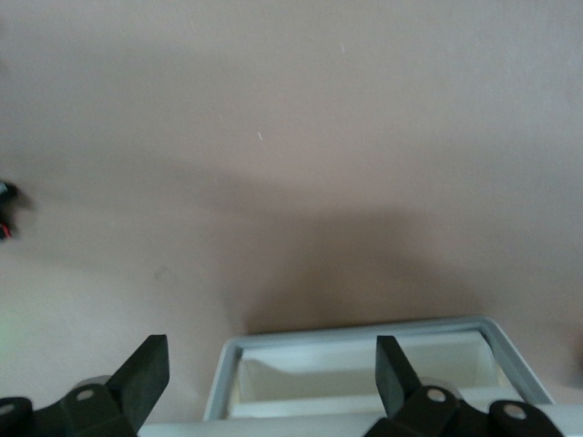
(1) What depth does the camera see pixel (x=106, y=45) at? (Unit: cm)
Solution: 28.0
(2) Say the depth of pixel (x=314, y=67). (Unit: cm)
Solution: 27.6
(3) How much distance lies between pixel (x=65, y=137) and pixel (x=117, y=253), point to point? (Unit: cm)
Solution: 12.1
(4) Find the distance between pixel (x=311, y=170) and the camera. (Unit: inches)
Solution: 12.3
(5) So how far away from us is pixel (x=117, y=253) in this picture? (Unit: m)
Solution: 0.365
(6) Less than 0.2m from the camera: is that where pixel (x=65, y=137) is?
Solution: nope
